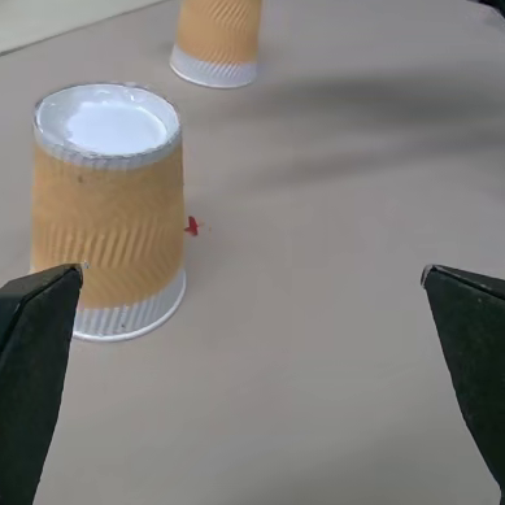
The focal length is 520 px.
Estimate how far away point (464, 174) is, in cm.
34.0
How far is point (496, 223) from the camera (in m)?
0.305
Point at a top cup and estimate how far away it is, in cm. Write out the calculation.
Pixel: (216, 47)
Edge pixels: (182, 8), (258, 24)
Apparent span = sqrt((258 - 182)^2 + (24 - 8)^2) = 78 px
Physical span: about 5.6 cm
Distance = focal length * physical span / apparent span = 520 * 5.6 / 78 = 37.3 cm
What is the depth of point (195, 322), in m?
0.219
